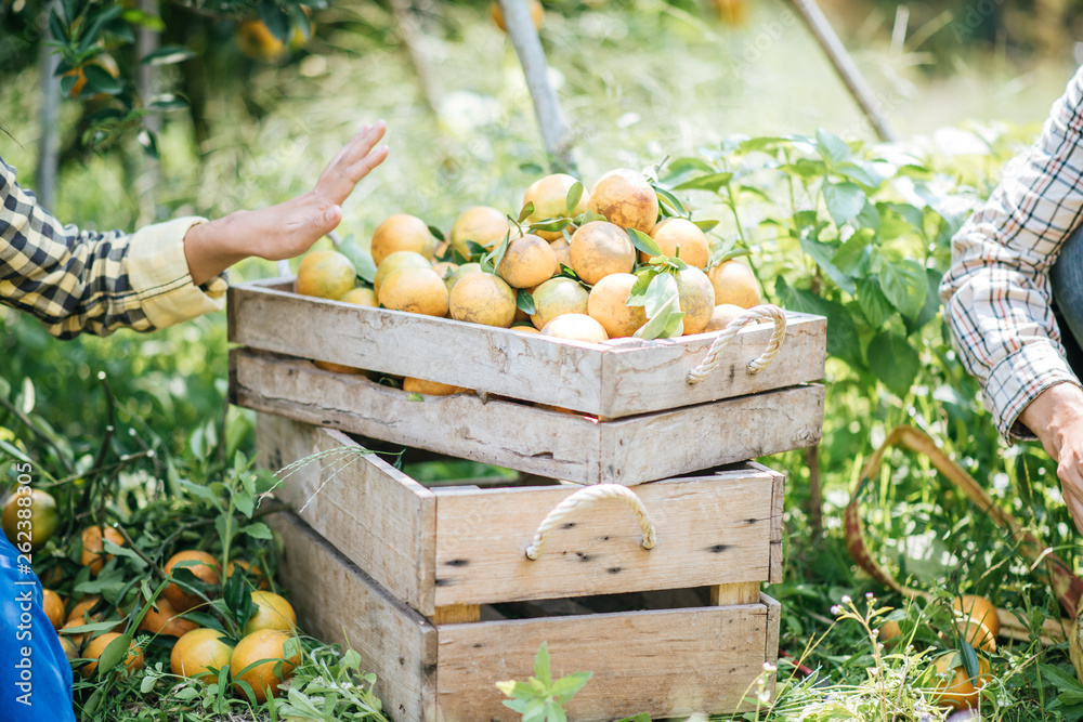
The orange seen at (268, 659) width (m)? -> roughly 0.070 metres
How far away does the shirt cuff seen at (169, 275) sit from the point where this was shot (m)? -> roughly 1.149 metres
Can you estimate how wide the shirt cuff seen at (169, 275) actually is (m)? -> roughly 0.098 metres
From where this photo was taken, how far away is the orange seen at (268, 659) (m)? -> roughly 1.030 metres
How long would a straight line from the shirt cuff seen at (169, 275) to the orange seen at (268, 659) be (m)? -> roughly 0.379 metres
